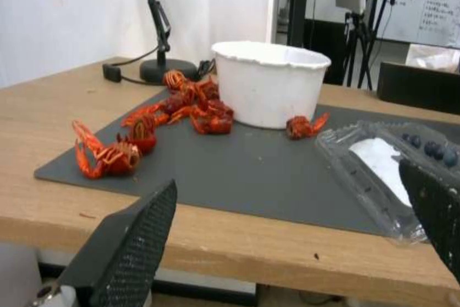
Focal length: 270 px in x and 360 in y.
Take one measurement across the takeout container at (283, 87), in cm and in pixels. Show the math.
Real size ~ 18.0 cm
Edges: (218, 79), (319, 92)
Size in pixels = sqrt((319 - 218)**2 + (92 - 79)**2) = 102 px
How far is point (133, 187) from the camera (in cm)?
29.8
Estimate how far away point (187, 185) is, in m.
0.31
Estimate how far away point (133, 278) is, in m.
0.08
